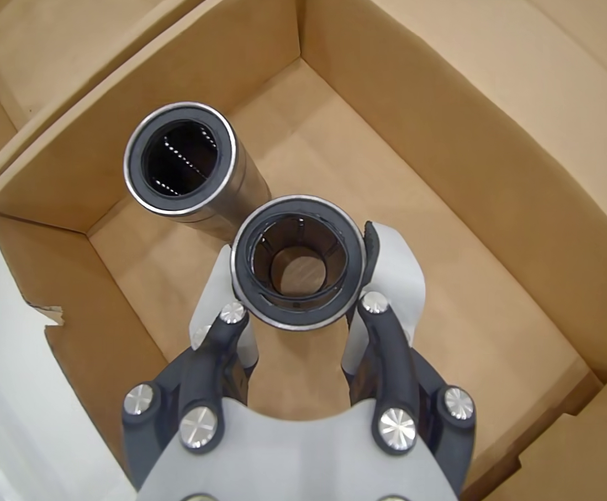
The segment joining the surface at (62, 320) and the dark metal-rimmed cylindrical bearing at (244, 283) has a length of 97 millimeters.
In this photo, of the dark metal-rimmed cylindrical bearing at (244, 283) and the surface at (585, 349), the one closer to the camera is the dark metal-rimmed cylindrical bearing at (244, 283).
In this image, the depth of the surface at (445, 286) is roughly 159 millimeters.
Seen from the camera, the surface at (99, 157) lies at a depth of 153 millimeters.
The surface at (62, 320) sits 125 millimeters from the camera.
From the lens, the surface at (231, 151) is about 109 millimeters away.
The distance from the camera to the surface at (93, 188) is 166 millimeters.
